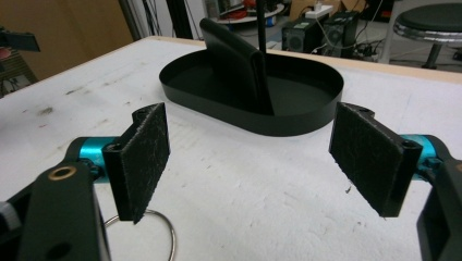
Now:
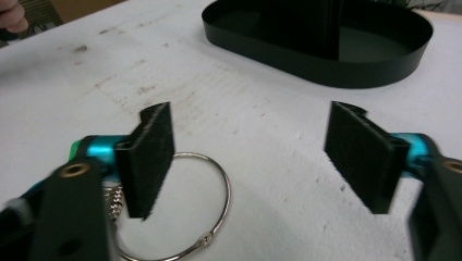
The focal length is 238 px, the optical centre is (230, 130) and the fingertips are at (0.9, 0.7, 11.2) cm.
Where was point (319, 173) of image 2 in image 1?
[253, 218]
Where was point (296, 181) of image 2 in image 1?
[233, 227]
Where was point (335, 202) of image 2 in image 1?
[264, 244]
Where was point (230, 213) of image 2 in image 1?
out of view
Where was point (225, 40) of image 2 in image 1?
[180, 98]
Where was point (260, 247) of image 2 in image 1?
out of view
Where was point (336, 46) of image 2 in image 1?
[269, 103]
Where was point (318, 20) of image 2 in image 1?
[251, 82]
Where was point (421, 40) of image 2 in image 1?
[339, 89]
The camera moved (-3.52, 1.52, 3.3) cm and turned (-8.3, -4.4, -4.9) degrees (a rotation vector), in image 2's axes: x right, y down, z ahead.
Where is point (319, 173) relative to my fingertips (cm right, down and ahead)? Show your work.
Match in image 1: (253, 218)
Lens distortion: small
Without the rotation = (253, 218) rotated by (8.3, 4.4, 4.9) degrees = (264, 184)
Disparity in x = 264 - 319 = -55 px
Pixels from centre = 264 - 230 = 34 px
Depth = (focal length · move right - pixels from centre · move ahead) / disparity = (238 · (-3.52) - 34 · 3.3) / (-55) = (-837.76 - 112.2) / (-55) = -949.96 / (-55) = 17.3 cm
Right of the camera = (x - centre x) · depth / focal length = (319 - 230) · 17.3 / 238 = 6.5 cm
Down from the camera = (y - centre y) · depth / focal length = (173 - 130) · 17.3 / 238 = 3.1 cm
Offset = (right, down, depth) - fingertips = (6.5, 3.1, 17.3) - (0.9, 0.7, 11.2) = (5.6, 2.4, 6.1) cm
Between the fingers? no
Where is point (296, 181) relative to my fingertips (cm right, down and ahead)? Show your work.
Match in image 1: (233, 227)
Lens distortion: small
Without the rotation = (233, 227) rotated by (8.3, 4.4, 4.9) degrees = (244, 190)
Disparity in x = 244 - 296 = -52 px
Pixels from centre = 244 - 230 = 14 px
Depth = (focal length · move right - pixels from centre · move ahead) / disparity = (238 · (-3.52) - 14 · 3.3) / (-52) = (-837.76 - 46.2) / (-52) = -883.96 / (-52) = 17.0 cm
Right of the camera = (x - centre x) · depth / focal length = (296 - 230) · 17.0 / 238 = 4.7 cm
Down from the camera = (y - centre y) · depth / focal length = (181 - 130) · 17.0 / 238 = 3.6 cm
Offset = (right, down, depth) - fingertips = (4.7, 3.6, 17.0) - (0.9, 0.7, 11.2) = (3.8, 2.9, 5.8) cm
Between the fingers? no
